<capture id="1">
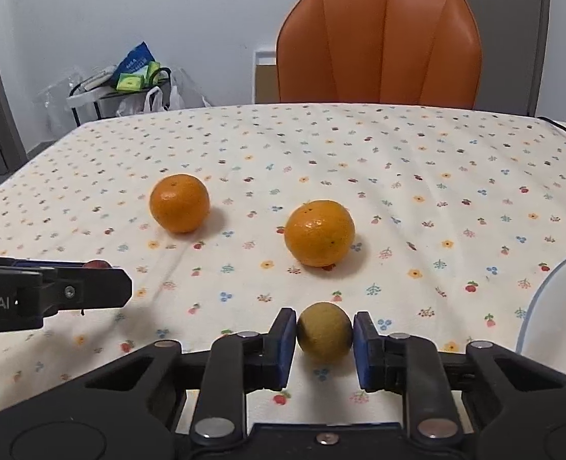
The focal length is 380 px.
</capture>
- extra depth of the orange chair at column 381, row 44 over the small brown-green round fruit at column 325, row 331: 687 mm.
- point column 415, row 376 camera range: 74 mm.
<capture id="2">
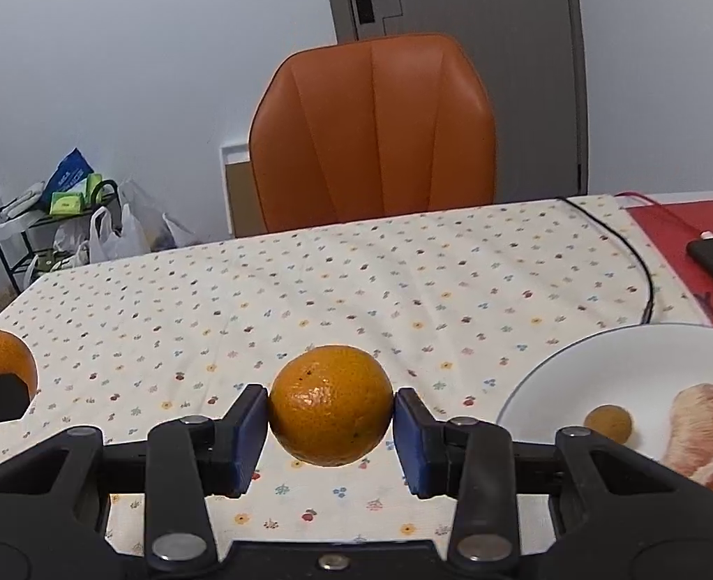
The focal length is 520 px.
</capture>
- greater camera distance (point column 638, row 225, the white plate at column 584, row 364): Point column 638, row 225.
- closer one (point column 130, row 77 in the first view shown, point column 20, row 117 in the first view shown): Point column 130, row 77 in the first view shown.
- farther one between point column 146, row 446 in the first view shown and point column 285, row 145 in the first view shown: Point column 285, row 145 in the first view shown.
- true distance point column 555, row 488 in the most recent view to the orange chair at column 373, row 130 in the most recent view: 992 mm.
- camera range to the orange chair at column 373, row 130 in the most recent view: 1013 mm.
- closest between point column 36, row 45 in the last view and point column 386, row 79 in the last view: Point column 386, row 79 in the last view.
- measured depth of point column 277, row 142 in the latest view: 982 mm.
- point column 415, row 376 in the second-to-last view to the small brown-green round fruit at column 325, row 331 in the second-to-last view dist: 62 mm.
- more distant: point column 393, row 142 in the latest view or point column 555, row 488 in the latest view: Point column 393, row 142 in the latest view.
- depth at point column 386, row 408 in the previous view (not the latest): 148 mm.
